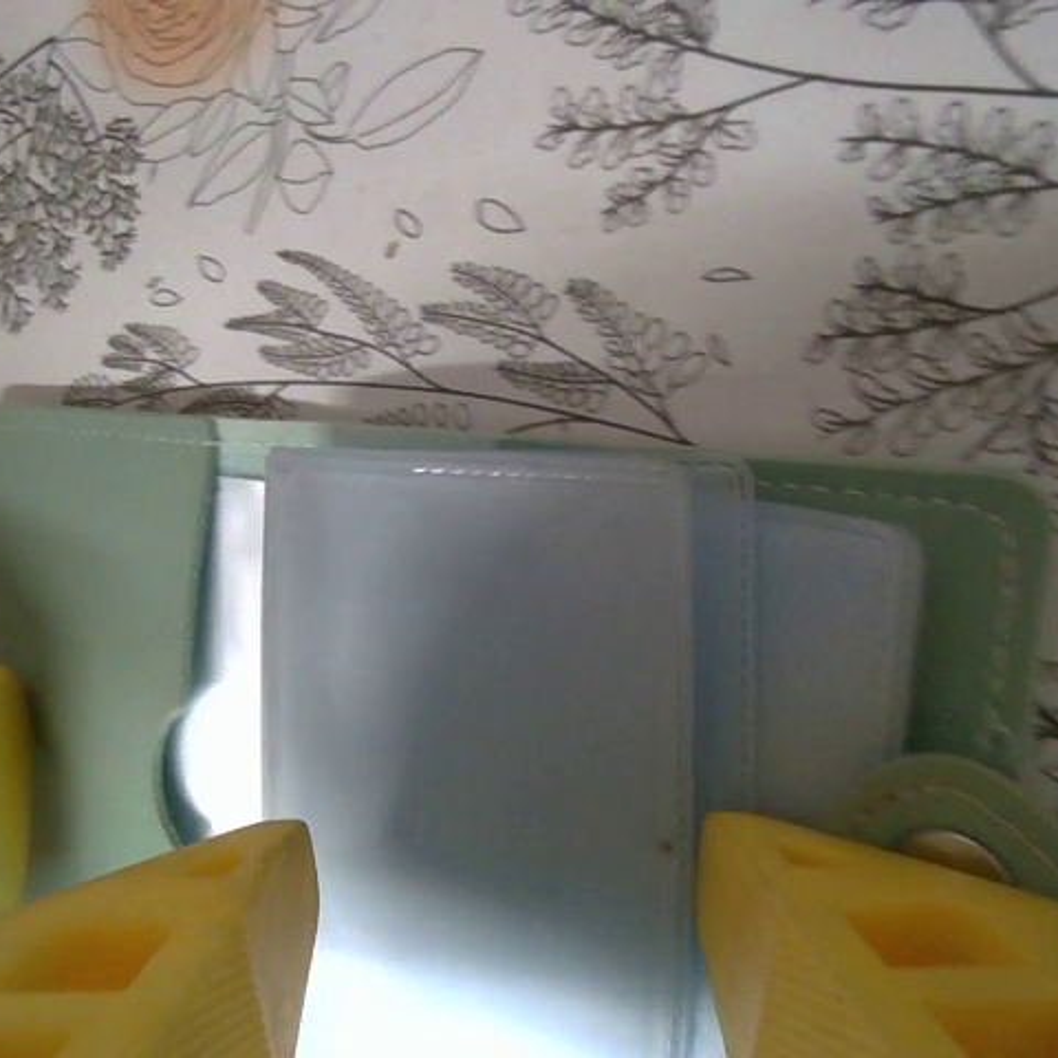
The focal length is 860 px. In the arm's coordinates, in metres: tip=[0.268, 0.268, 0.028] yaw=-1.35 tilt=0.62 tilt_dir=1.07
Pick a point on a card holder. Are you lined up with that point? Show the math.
Card holder: pixel (481, 688)
Spot straight below the gripper: (539, 833)
Error right in the image ≈ -0.006 m
Error up in the image ≈ 0.017 m
Image right, in the arm's axes = (cos(yaw), sin(yaw)) = (cos(-1.35), sin(-1.35)) = (0.219, -0.976)
Image up, in the arm's axes = (-sin(yaw), cos(yaw)) = (0.976, 0.219)
Move = error right × image right + error up × image up = -0.006 × (0.219, -0.976) + 0.017 × (0.976, 0.219) = (0.015, 0.010) m
New position = tip + move = (0.268, 0.268) + (0.015, 0.010) = (0.283, 0.278) m
Length of the move = √(0.015² + 0.010²) = 0.018 m
Lined up (within 0.02 m)? 0.018 < 0.02, so yes
